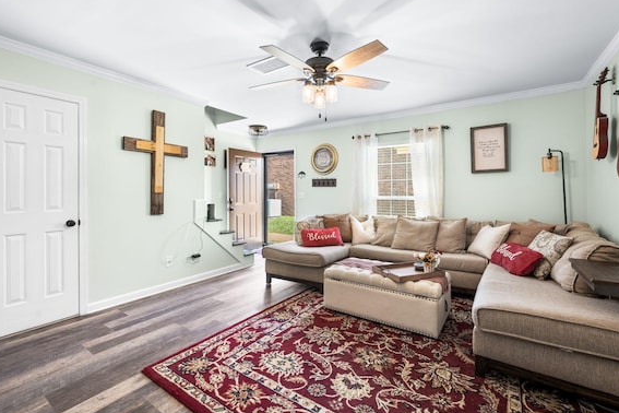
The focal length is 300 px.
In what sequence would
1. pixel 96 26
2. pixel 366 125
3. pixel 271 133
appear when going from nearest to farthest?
pixel 96 26
pixel 366 125
pixel 271 133

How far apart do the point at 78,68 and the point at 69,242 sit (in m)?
1.74

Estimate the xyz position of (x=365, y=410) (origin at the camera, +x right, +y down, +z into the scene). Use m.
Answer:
(0.31, 1.13, 1.69)

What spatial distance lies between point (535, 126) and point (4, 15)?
5.47 metres

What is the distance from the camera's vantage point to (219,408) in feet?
5.53

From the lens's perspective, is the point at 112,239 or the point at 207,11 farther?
the point at 112,239

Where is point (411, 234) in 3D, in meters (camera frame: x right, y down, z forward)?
(1.36, 0.37, 4.09)

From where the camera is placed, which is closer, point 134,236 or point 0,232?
point 0,232

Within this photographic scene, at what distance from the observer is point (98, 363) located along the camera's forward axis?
2122mm

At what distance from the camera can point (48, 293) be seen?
275 cm

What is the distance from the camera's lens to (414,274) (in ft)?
8.88

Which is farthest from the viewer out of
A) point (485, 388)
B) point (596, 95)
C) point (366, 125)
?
point (366, 125)

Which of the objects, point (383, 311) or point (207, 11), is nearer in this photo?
point (207, 11)

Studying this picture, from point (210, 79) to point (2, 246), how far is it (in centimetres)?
250

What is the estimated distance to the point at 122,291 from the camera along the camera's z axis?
3.29 meters

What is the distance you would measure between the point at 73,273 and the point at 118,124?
1.64 m

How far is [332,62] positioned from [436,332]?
2343 mm

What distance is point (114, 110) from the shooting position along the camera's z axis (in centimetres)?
320

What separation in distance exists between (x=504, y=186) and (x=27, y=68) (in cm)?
549

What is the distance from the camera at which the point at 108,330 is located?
2.63m

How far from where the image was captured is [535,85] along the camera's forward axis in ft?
12.2

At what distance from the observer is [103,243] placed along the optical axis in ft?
10.3

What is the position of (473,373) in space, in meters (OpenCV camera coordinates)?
(1.09, 1.11, 2.05)
